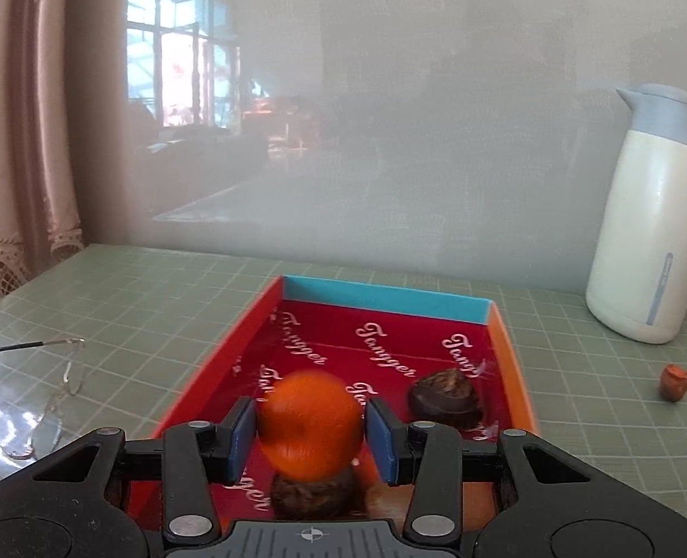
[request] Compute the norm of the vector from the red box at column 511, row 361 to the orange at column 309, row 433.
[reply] 0.143 m.
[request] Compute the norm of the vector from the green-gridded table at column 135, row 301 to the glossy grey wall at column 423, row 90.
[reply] 0.384 m.
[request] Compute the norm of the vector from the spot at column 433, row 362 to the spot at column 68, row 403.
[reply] 0.268 m.
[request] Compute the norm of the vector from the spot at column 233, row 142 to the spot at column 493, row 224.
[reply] 0.338 m.
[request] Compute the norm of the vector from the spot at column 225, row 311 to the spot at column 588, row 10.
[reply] 0.528 m.
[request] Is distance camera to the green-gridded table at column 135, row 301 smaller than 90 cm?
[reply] Yes.
